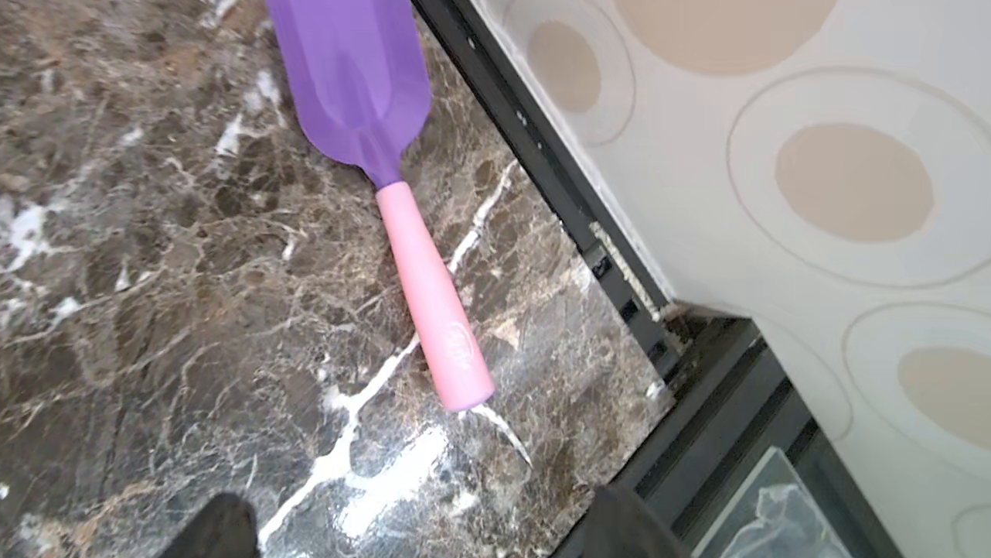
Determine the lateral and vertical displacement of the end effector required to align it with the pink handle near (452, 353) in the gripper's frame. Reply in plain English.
Aligning the claw with the pink handle near (452, 353) in gripper coordinates takes 0.012m right and 0.064m down.
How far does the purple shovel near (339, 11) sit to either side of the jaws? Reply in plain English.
With respect to the gripper tips, the lateral displacement of the purple shovel is 0.040m left.
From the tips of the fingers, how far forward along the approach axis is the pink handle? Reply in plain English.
The approach depth from the fingertips to the pink handle is about 0.119m.
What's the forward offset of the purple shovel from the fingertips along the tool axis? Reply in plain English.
In the pointing direction, the distance still to close between the jaws and the purple shovel is 0.190m.
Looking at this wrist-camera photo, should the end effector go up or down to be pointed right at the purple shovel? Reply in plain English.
In the camera picture, the jaws need to travel toward the purple shovel by going up.
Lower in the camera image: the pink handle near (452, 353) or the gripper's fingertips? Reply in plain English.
The gripper's fingertips are lower in the camera image.
